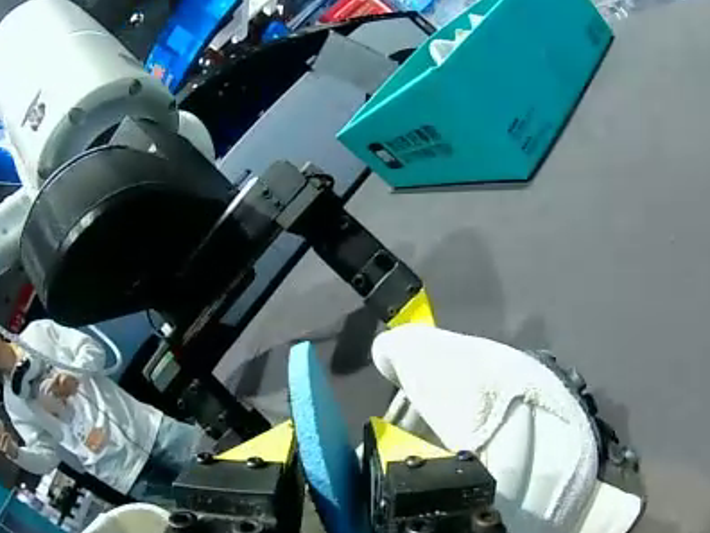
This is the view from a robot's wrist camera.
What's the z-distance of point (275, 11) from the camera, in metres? 5.118 m.
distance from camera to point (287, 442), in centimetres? 9.4 cm.
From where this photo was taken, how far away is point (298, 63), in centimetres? 241.7 cm.
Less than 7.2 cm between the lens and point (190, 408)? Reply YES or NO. NO.
